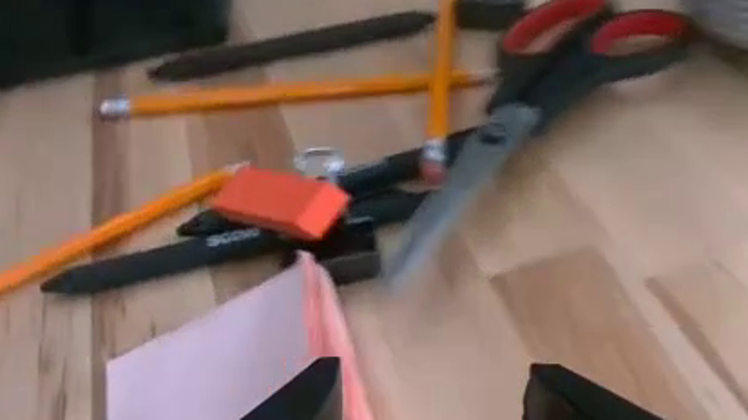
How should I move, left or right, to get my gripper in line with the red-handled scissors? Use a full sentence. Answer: In this image, the red-handled scissors sit on the gripper's right.
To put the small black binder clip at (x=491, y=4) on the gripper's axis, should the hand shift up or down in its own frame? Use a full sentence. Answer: To aim directly at the small black binder clip at (x=491, y=4), the end effector must shift, in its own frame, up.
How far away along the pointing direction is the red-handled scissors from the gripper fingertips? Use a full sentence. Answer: To be level with the red-handled scissors, the gripper must still advance 156 mm.
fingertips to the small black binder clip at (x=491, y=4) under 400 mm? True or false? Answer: true
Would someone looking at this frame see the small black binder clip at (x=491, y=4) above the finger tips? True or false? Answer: True.
